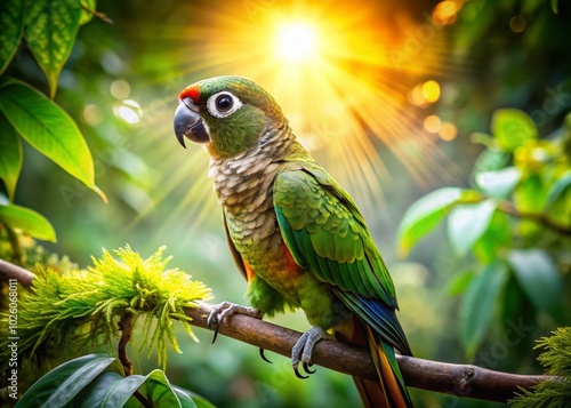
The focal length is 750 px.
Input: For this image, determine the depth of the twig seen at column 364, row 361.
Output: Maybe 398 millimetres.
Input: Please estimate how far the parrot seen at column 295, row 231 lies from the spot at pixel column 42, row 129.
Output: I get 149 millimetres.
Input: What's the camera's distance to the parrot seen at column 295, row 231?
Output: Roughly 423 millimetres.
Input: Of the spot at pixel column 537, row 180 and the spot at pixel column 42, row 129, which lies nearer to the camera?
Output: The spot at pixel column 42, row 129, by the look of it.
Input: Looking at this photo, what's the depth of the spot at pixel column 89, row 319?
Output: That's 387 millimetres.
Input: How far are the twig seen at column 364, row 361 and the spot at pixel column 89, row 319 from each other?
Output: 145 millimetres or so.
